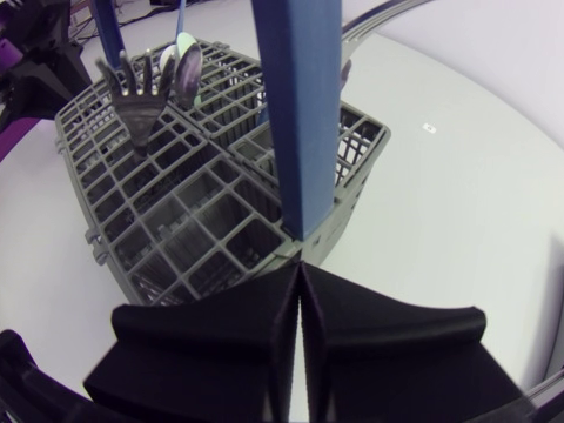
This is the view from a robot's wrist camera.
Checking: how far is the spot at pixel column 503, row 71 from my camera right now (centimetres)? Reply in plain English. The range from the camera to the spot at pixel column 503, row 71 is 34.1 cm.
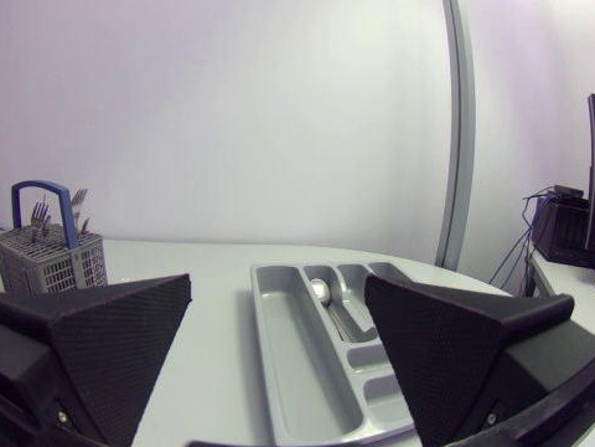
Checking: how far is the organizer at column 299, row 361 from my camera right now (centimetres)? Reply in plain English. The range from the camera to the organizer at column 299, row 361 is 33.4 cm.
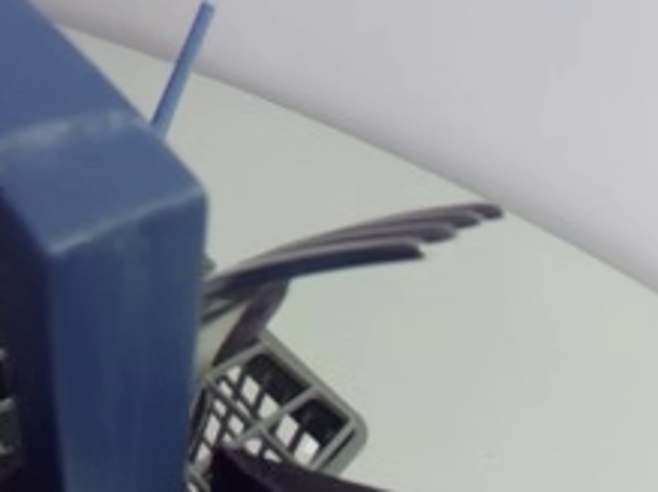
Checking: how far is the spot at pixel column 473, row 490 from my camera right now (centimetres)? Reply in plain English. The range from the camera to the spot at pixel column 473, row 490 is 29.5 cm.
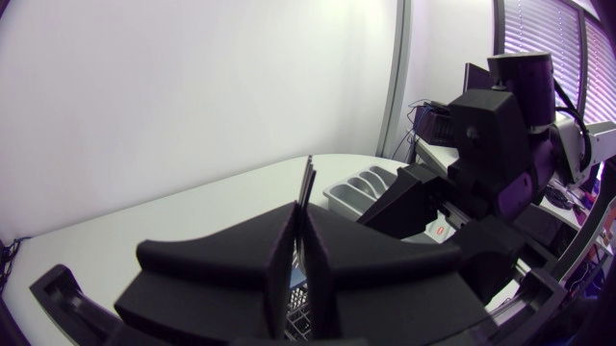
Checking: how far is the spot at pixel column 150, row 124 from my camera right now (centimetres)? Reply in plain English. The range from the camera to the spot at pixel column 150, row 124 is 50.0 cm.
